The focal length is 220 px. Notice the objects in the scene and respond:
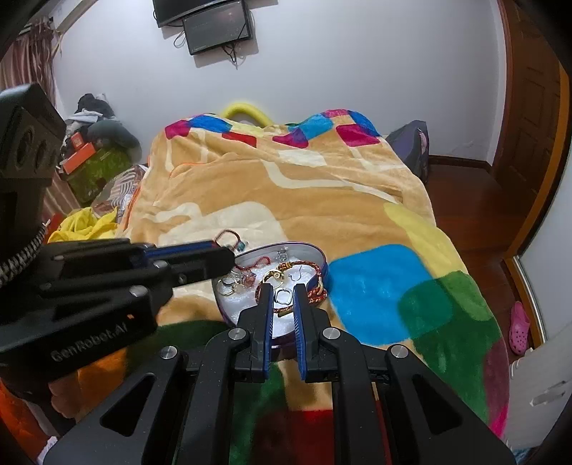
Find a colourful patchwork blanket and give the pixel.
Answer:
(286, 193)

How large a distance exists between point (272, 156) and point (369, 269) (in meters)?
0.426

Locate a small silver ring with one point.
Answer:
[283, 296]

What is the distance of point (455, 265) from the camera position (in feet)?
0.612

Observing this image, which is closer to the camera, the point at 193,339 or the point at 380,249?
the point at 193,339

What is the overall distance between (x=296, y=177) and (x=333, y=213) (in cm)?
9.2

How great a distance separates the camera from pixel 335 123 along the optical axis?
0.605 m

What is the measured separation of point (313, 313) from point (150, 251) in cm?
10.1

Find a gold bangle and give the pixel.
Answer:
(274, 276)

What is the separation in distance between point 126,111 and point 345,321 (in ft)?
6.371

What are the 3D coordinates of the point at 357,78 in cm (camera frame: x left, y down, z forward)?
(-48.3, -97.2, 104.1)

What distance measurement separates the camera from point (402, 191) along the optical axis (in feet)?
1.327

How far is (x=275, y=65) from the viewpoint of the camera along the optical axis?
1.038 m

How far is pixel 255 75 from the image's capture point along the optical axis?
109.2 centimetres

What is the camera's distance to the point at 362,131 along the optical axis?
0.571 m

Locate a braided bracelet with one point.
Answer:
(316, 290)

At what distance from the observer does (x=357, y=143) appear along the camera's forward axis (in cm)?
55.9

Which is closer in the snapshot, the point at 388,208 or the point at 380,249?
the point at 380,249

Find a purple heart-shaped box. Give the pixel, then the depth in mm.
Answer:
(318, 256), 184 mm

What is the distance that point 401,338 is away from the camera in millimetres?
137

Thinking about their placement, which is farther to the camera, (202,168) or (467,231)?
(467,231)

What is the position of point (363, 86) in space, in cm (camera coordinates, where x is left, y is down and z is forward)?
(-52.8, -94.0, 107.3)
